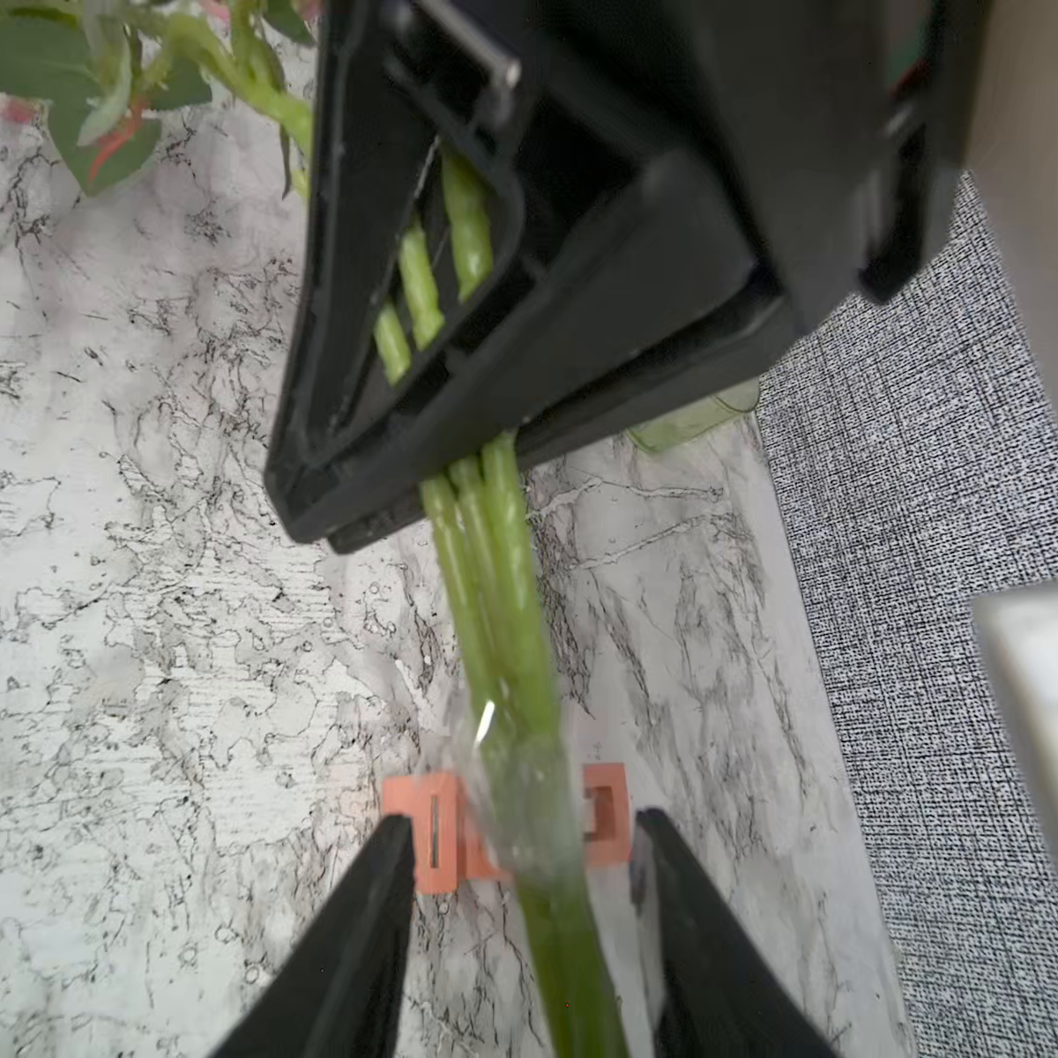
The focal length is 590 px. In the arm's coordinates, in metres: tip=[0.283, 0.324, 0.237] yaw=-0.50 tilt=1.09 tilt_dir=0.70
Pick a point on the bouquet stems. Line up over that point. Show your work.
Bouquet stems: at (498, 587)
Going straight down, the gripper lands at: (238, 857)
Error right in the image ≈ -0.023 m (measured parallel to the ground, though from here the point appears right of the landing spot)
Error up in the image ≈ 0.028 m
Image right, in the arm's axes = (cos(yaw), sin(yaw)) = (cos(-0.50), sin(-0.50)) = (0.878, -0.479)
Image up, in the arm's axes = (-sin(yaw), cos(yaw)) = (0.479, 0.878)
Move = error right × image right + error up × image up = -0.023 × (0.878, -0.479) + 0.028 × (0.479, 0.878) = (-0.007, 0.036) m
Target = tip + move = (0.283, 0.324) + (-0.007, 0.036) = (0.276, 0.360) m
Distance to move = √((-0.007)² + 0.036²) = 0.037 m
Lined up to begin with (within 0.02 m)? 0.037 ≥ 0.02, so no
